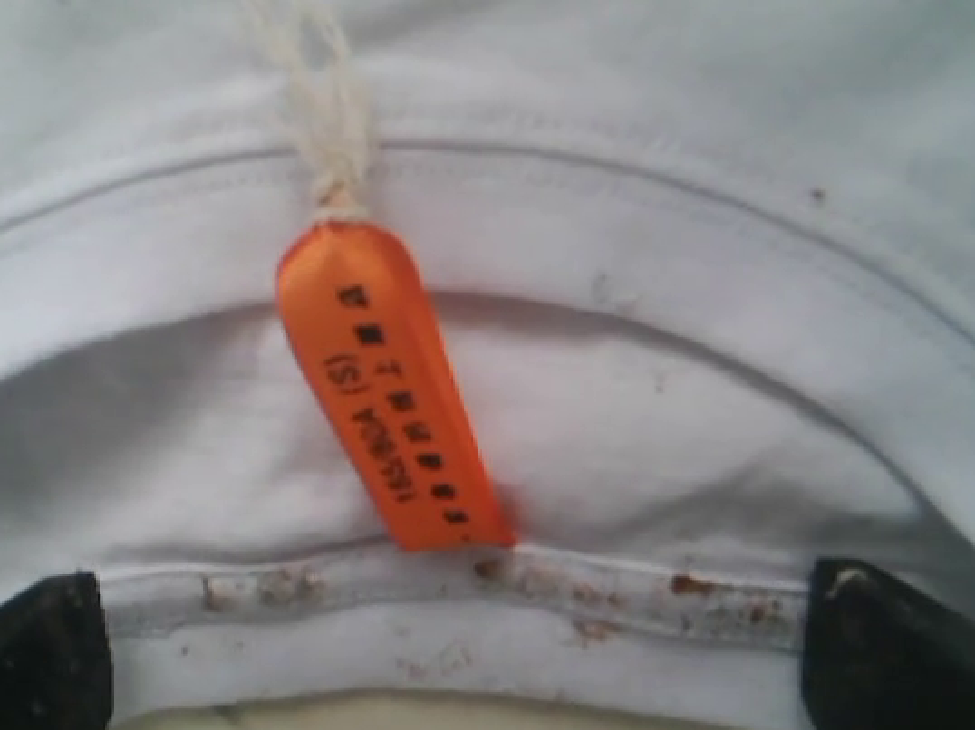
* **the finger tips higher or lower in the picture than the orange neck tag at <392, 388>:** Lower.
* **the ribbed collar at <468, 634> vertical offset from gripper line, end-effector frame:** Down 0.3in.
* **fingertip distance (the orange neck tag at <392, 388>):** 1.5in.
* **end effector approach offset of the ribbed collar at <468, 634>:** 0.4in.
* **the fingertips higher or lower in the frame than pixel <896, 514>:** Lower.
